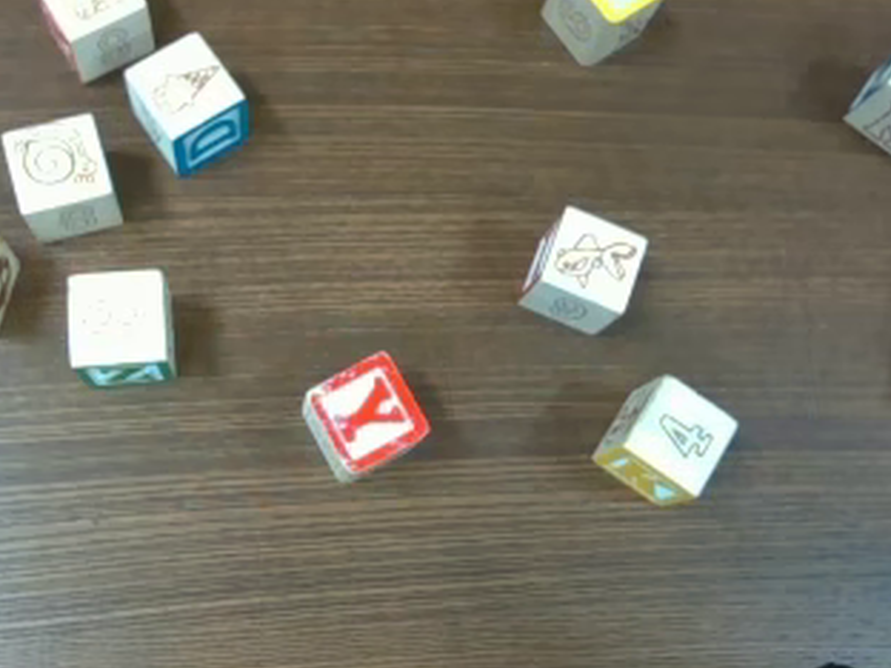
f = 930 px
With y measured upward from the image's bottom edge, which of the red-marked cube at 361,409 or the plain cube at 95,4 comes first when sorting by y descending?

the plain cube

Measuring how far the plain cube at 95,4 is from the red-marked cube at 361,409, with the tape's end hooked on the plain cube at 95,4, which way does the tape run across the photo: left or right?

right

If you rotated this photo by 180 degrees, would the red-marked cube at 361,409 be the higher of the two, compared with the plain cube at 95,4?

yes

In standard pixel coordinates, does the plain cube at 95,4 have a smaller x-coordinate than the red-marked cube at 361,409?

yes

